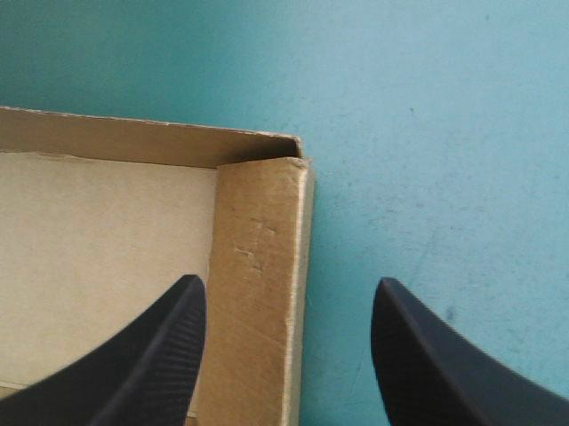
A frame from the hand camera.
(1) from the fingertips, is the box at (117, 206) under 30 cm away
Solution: yes
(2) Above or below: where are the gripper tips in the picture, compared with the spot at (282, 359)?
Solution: above
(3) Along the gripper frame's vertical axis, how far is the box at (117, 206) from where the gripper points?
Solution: down 5.4 cm
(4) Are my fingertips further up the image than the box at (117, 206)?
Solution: no
